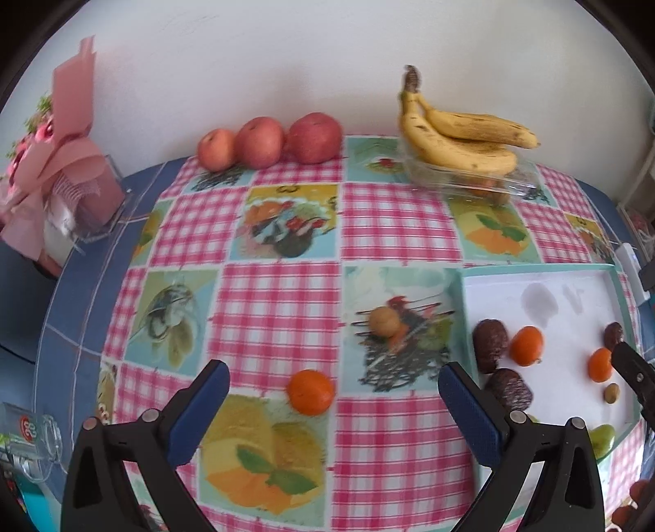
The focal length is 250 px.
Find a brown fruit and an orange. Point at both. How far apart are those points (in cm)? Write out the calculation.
Brown fruit: pixel (490, 333), depth ≈ 16.7 cm
Orange: pixel (310, 390), depth ≈ 16.5 cm
Offset in the image plane ≈ 14.4 cm
Depth offset = 16.7 − 16.5 = 0.2 cm
Distance = √(offset in the image plane² + depth offset²) = √(14.4² + 0.2²) = 14.4 cm
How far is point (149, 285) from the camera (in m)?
0.246
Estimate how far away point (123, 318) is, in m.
0.230
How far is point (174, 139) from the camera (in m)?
0.344
